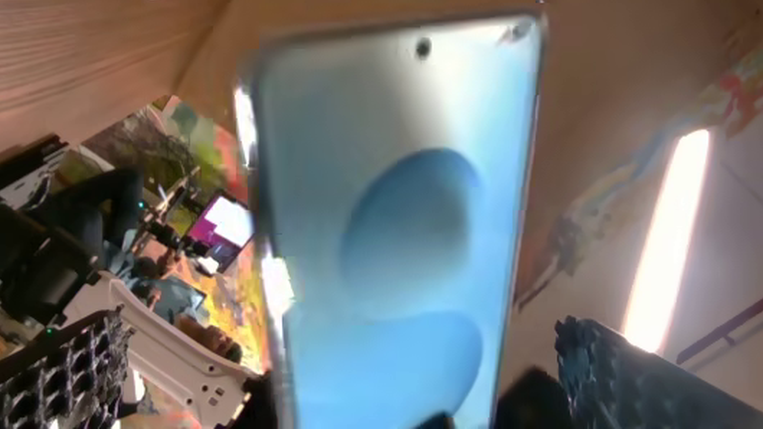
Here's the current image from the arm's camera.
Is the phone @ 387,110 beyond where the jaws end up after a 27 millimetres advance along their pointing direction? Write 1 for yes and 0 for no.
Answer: 0
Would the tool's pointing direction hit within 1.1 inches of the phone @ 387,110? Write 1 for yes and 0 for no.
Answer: 0
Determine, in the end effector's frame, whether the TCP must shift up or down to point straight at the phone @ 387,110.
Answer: up
